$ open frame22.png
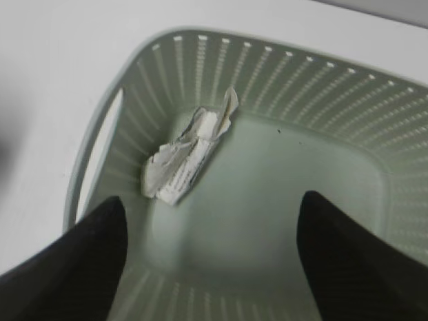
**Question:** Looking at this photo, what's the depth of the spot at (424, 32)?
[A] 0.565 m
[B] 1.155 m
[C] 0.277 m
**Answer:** [C]

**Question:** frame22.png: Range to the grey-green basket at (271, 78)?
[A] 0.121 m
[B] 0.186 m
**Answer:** [B]

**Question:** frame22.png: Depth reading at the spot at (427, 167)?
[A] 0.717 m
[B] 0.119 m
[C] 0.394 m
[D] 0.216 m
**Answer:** [D]

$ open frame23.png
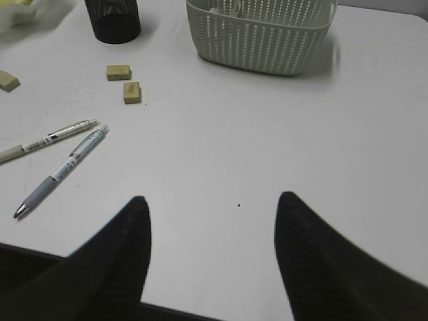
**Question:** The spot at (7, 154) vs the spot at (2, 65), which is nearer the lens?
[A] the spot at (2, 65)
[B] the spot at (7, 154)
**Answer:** [B]

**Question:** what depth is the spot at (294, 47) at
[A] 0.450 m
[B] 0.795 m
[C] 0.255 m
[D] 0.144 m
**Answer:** [A]

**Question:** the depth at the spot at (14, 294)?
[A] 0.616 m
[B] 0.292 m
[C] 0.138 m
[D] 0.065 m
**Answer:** [D]

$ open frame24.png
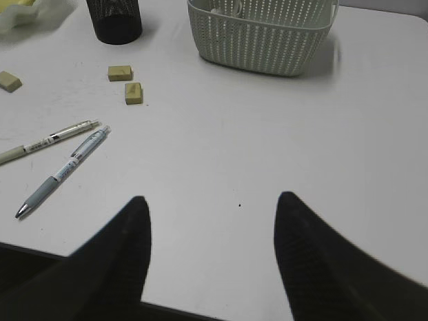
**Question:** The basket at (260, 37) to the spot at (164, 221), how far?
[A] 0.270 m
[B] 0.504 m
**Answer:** [A]

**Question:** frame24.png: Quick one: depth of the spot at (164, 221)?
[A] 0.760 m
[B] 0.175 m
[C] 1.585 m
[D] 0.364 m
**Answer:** [D]

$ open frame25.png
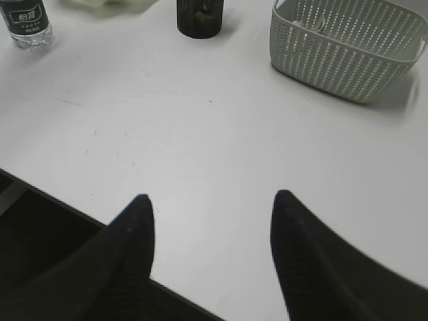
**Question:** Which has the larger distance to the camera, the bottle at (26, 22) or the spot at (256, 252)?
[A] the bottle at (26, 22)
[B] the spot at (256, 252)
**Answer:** [A]

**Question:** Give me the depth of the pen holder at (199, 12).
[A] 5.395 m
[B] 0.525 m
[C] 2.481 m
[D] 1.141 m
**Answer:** [B]

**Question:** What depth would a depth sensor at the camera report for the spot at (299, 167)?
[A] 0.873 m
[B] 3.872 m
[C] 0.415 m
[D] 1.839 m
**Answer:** [C]

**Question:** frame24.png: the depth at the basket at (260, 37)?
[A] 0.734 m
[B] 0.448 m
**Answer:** [B]

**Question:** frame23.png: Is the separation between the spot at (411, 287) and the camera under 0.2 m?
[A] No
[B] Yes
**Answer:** [B]

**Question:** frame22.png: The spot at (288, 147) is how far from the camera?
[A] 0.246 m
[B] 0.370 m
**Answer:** [A]

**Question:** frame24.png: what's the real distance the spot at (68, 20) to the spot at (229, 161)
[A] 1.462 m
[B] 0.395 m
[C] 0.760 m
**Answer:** [B]

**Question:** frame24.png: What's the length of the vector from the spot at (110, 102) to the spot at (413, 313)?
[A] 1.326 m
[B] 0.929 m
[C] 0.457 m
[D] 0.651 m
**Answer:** [C]

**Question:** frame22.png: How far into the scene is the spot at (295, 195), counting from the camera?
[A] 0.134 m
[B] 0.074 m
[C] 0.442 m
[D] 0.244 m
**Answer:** [D]

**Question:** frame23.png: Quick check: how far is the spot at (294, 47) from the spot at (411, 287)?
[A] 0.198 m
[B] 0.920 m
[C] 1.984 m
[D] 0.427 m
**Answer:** [D]

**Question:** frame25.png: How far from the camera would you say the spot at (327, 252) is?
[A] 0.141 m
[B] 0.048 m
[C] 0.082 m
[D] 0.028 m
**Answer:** [C]

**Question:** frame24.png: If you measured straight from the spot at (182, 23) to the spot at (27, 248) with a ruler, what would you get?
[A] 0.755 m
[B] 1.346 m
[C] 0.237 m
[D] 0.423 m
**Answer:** [D]

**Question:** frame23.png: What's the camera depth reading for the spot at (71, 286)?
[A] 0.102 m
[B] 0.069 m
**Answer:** [B]

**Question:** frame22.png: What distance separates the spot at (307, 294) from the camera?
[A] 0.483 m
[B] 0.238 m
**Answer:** [B]

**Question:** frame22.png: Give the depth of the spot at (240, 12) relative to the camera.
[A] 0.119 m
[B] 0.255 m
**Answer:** [B]

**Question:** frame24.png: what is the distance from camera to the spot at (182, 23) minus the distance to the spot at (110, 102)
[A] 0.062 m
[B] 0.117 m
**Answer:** [B]

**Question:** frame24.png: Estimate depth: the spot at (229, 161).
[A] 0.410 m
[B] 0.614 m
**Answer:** [A]

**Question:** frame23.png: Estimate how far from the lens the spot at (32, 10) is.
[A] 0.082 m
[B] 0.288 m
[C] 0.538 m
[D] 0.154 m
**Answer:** [C]

